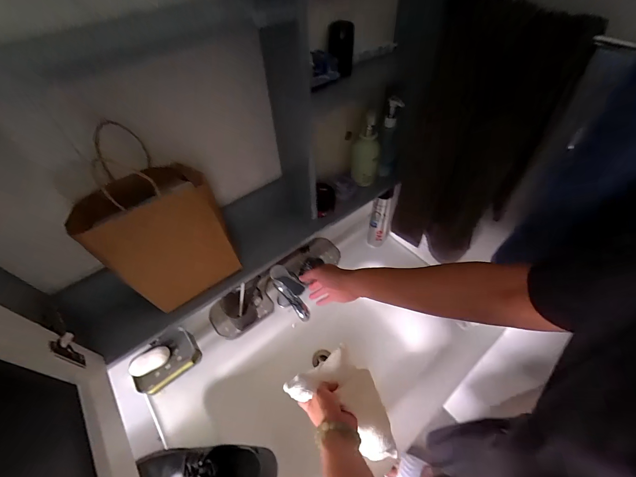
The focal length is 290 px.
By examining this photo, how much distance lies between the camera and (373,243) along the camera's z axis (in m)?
0.923

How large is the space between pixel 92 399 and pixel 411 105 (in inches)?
29.23

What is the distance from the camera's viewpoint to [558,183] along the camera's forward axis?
428 mm

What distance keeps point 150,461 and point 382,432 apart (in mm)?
448

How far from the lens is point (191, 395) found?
0.677 metres

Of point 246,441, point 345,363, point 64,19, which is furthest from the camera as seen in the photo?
point 246,441

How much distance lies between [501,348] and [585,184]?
42.9 centimetres

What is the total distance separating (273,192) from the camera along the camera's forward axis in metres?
0.609

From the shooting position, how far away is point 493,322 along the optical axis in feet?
1.411

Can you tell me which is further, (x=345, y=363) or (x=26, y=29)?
(x=345, y=363)

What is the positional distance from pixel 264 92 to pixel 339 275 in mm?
342

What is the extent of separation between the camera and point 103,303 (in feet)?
1.698

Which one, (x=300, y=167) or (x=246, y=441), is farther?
(x=246, y=441)

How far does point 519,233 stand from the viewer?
18.50 inches

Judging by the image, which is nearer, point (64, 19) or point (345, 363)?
point (64, 19)

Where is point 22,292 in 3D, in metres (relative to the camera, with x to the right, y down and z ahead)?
(-0.430, 0.079, 0.421)

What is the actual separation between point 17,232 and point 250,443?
0.626 metres

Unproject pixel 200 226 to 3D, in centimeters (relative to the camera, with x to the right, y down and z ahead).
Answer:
(-18.0, -1.9, 44.4)

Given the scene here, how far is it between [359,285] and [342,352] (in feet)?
0.538

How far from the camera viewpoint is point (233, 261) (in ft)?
1.728

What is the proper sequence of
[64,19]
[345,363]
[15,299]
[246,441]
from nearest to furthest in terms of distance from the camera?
[64,19]
[15,299]
[345,363]
[246,441]

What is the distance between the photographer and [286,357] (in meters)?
0.811

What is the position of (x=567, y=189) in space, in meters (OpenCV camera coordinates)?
(0.363, -0.071, 0.421)
